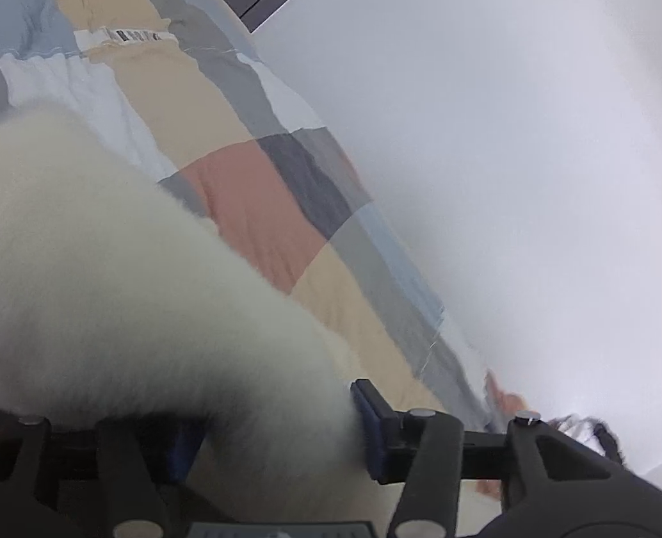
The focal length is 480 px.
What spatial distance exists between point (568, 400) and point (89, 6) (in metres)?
1.65

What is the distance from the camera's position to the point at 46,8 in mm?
414

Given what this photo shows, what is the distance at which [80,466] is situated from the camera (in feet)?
0.27

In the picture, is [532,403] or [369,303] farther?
[532,403]

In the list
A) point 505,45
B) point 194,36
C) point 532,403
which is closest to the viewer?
point 194,36

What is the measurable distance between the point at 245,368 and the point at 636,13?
1517 mm

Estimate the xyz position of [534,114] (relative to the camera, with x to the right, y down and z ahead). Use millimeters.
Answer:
(582, -435, 1235)

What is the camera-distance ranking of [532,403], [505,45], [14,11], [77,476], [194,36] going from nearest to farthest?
[77,476] → [14,11] → [194,36] → [505,45] → [532,403]

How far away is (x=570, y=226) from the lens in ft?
4.25

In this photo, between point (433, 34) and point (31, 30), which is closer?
point (31, 30)

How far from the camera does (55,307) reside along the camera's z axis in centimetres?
9.0

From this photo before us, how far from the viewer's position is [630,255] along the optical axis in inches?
49.71

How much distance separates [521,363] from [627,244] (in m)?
0.51

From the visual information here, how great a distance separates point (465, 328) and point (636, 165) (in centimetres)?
73.8

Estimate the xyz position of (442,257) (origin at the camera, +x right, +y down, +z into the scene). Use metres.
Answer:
(0.335, -0.037, 1.429)

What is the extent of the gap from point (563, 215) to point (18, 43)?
4.448ft

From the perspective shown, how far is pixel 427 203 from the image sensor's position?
1.40 m

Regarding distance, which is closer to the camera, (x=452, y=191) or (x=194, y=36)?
(x=194, y=36)

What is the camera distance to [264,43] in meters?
1.37

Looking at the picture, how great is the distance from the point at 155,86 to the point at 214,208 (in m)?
0.18

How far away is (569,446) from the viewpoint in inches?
3.44

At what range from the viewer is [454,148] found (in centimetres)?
132.7

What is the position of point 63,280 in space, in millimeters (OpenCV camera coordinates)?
(-57, 2, 91)
